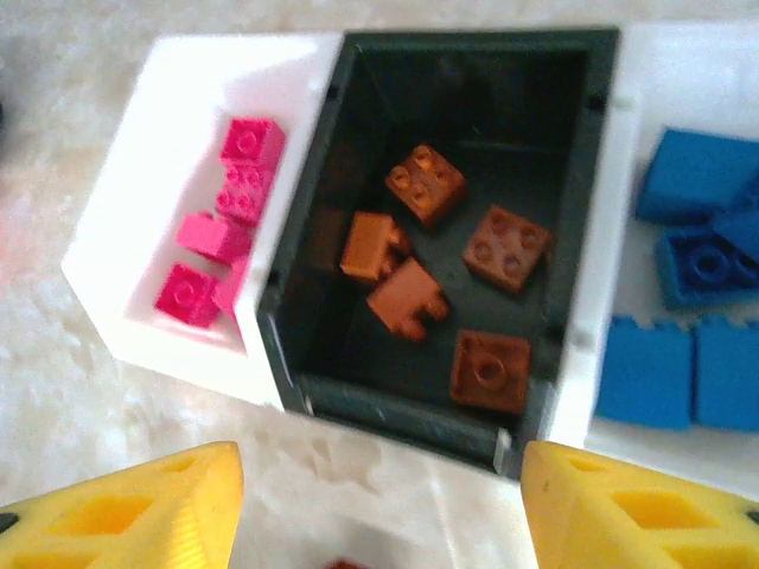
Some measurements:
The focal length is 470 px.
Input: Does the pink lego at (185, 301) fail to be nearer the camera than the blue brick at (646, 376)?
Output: yes
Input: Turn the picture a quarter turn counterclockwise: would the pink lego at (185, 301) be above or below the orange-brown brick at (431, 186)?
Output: below
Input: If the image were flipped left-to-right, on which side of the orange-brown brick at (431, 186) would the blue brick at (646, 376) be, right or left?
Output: left
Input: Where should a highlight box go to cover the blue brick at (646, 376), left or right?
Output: right
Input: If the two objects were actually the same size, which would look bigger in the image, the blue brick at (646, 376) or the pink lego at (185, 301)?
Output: the blue brick
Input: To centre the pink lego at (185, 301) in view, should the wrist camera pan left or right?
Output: left
